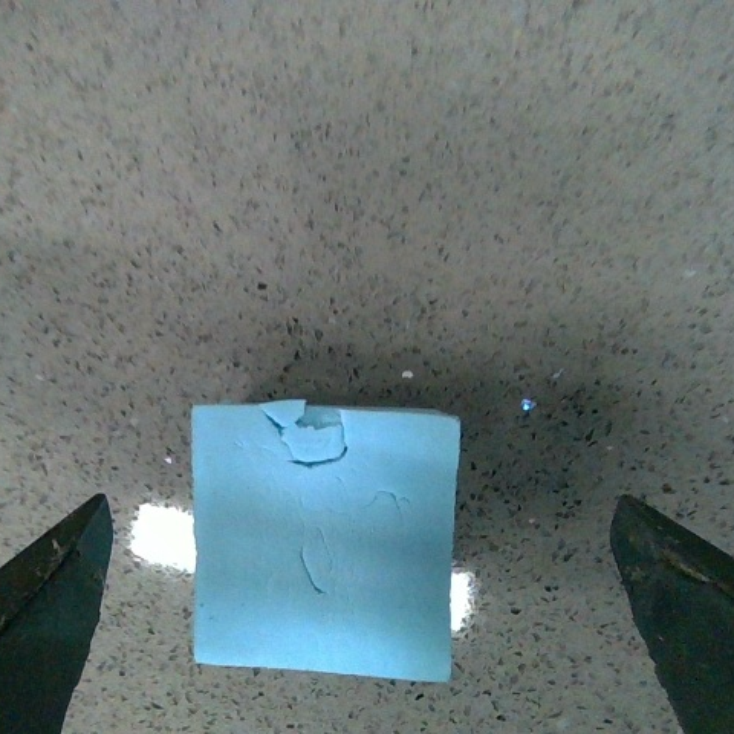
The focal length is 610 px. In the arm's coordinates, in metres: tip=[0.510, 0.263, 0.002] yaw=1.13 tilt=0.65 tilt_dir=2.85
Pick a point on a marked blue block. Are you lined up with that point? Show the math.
Marked blue block: at (323, 505)
Where the gripper would land if lowered vertically: (351, 495)
Gap right in the image ≈ -0.006 m
Gap up in the image ≈ -0.002 m
Image right, in the arm's axes = (cos(yaw), sin(yaw)) = (cos(1.13), sin(1.13)) = (0.427, 0.904)
Image up, in the arm's axes = (-sin(yaw), cos(yaw)) = (-0.904, 0.427)
Move = gap right × image right + gap up × image up = -0.006 × (0.427, 0.904) + (-0.002) × (-0.904, 0.427) = (-0.001, -0.006) m
Target = tip + move = (0.510, 0.263) + (-0.001, -0.006) = (0.509, 0.257) m
Length of the move = √((-0.001)² + (-0.006)²) = 0.006 m
Lined up (within 0.02 m)? 0.006 < 0.02, so yes
